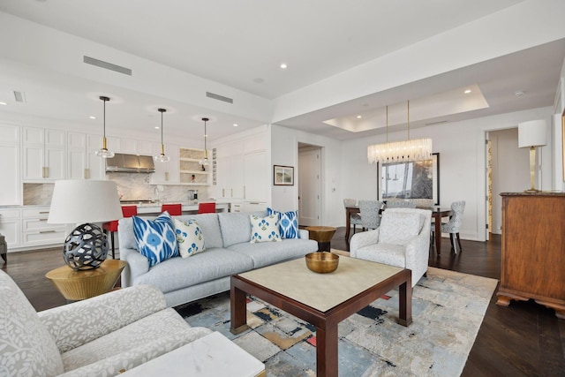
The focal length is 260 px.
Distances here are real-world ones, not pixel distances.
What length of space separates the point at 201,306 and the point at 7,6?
3.64 m

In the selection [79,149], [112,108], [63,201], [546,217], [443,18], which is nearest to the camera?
[63,201]

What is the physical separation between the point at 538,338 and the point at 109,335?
9.54 ft

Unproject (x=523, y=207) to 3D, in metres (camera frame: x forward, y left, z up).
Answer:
(2.55, -2.33, -0.19)

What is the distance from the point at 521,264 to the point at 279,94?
4.45 meters

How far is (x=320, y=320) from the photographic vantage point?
147 cm

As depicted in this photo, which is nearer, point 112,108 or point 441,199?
point 112,108

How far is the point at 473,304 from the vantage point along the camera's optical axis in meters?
2.57

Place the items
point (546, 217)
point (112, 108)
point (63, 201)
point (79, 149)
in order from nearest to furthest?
point (63, 201) < point (546, 217) < point (112, 108) < point (79, 149)

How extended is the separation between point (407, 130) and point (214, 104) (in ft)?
15.8

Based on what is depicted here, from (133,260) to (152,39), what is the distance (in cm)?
270

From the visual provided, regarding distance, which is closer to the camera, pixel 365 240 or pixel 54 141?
pixel 365 240

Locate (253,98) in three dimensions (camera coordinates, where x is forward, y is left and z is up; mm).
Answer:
(5312, 576, 1807)

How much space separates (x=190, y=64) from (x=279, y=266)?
3322 millimetres

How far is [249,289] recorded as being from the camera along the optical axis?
196 centimetres

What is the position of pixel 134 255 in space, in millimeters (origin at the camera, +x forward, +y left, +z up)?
(2373, 1326, -602)

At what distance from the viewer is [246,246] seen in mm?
3152

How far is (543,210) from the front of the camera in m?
2.45

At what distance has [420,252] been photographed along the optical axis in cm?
289

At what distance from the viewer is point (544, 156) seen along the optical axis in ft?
16.4

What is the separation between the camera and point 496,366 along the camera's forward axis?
1692 millimetres

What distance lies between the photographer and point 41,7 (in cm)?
274

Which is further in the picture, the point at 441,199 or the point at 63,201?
the point at 441,199
